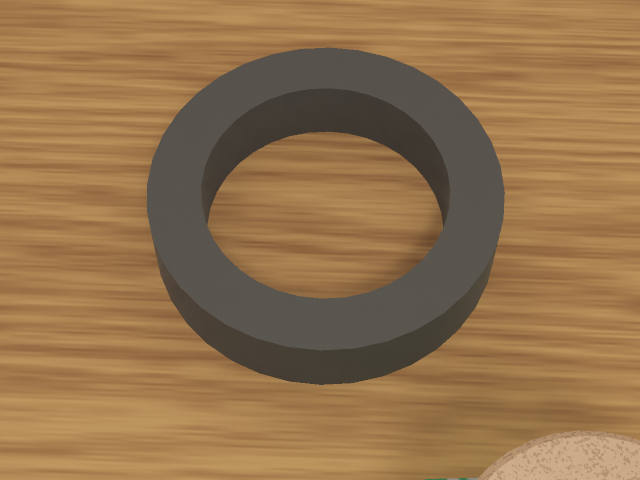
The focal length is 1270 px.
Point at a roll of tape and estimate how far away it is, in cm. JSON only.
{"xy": [338, 106], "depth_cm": 41.5}
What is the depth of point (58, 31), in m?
0.450
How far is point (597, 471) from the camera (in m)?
0.265
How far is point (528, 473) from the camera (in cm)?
26.5
